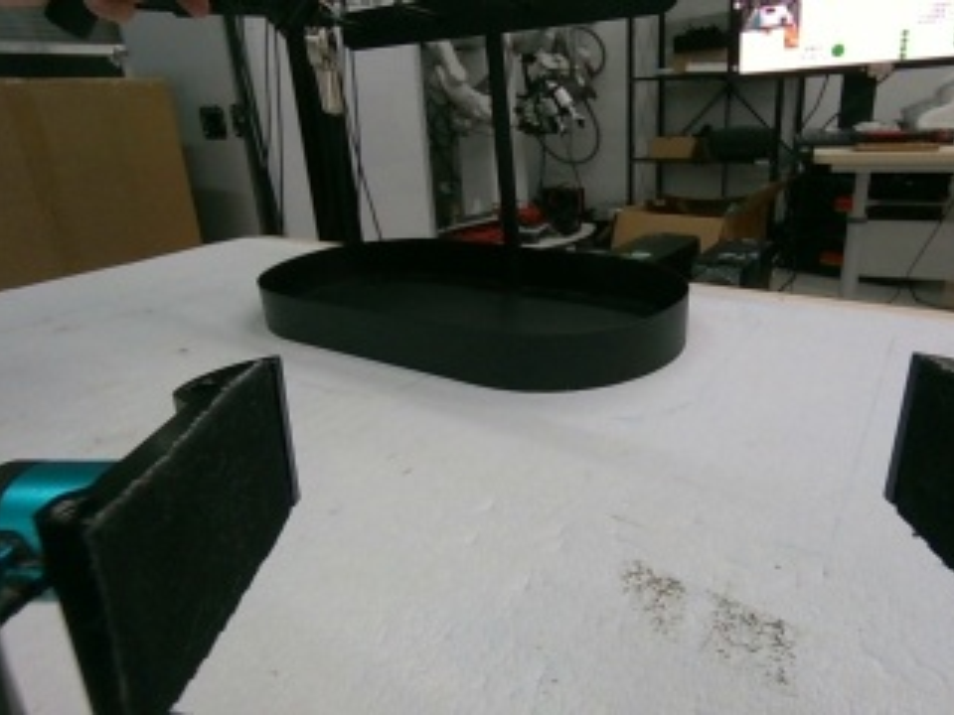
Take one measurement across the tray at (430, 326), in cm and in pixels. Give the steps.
Physical size ≈ 25.0 cm
Opposite edges: (265, 296), (684, 333)
Size in the image = √((684 - 265)² + (333 - 296)²) = 421 px
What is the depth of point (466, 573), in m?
0.197
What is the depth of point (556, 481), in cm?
24.2
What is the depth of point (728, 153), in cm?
277.0
